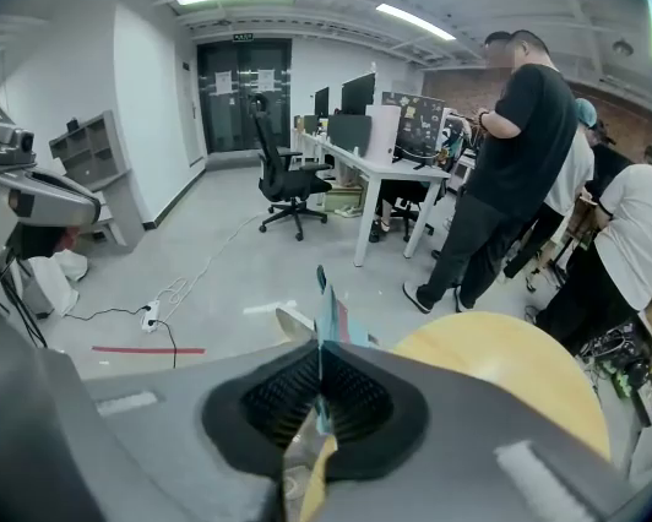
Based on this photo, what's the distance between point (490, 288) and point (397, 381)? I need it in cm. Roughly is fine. 192 cm
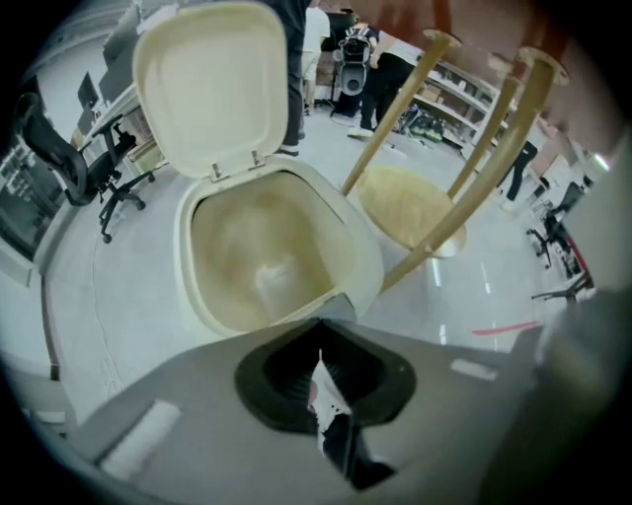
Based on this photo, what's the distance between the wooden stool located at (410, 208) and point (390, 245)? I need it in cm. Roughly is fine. 30 cm
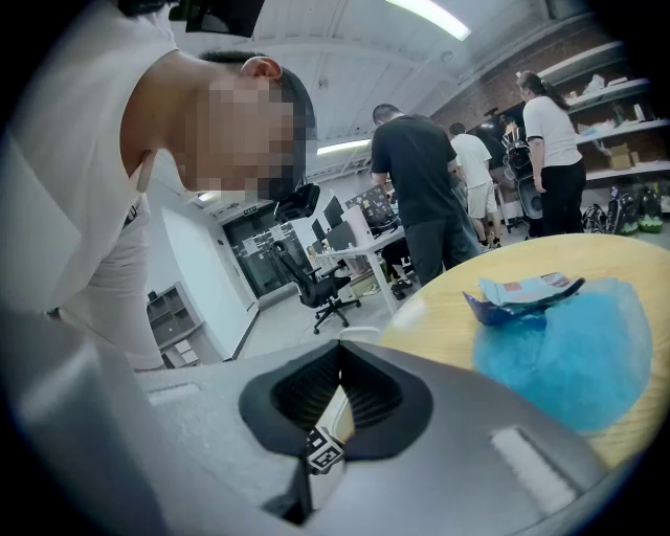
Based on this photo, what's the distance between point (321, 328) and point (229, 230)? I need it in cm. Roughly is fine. 399 cm
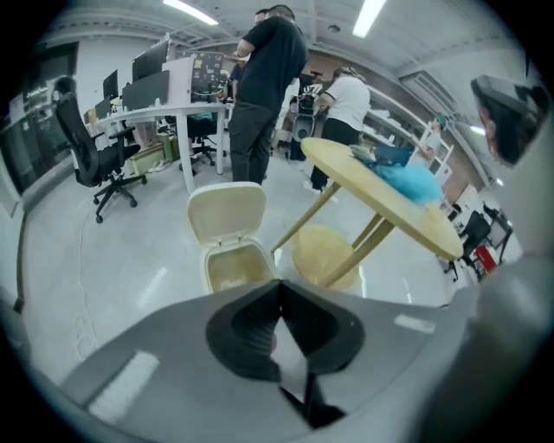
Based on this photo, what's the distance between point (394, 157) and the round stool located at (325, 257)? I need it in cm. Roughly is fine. 51 cm
